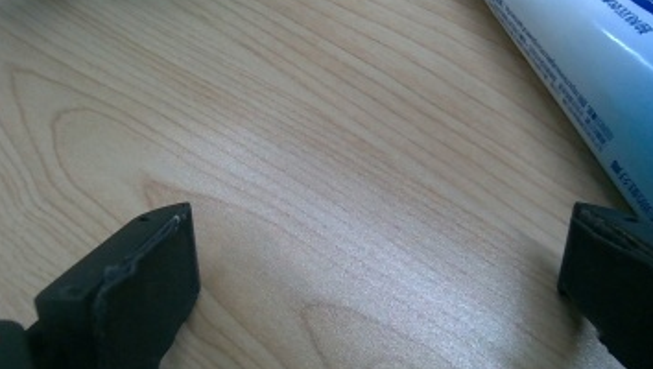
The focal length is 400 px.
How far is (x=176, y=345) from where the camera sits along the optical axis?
0.094 m

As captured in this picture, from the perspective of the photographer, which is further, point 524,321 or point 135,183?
point 135,183

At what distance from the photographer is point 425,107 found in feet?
0.409

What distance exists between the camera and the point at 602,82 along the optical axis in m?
0.099

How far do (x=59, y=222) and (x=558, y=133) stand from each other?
0.144 metres

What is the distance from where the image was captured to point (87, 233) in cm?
10.9

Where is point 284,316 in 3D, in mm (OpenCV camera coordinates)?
(-10, 32, 96)

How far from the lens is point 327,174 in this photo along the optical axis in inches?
4.50

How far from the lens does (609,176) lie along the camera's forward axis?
0.103m

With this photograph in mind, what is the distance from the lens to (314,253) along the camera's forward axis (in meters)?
0.103

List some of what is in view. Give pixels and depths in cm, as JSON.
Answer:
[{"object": "toothpaste tube", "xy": [615, 78], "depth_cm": 9.6}]

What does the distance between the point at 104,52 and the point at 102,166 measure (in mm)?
48

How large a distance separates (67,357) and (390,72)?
4.44 inches

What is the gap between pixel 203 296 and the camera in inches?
3.91

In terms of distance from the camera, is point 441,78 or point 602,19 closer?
point 602,19

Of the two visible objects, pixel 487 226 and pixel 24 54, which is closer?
pixel 487 226

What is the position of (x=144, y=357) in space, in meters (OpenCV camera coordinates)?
(-0.030, 0.029, 0.067)

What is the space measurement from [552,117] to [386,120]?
5.1 cm
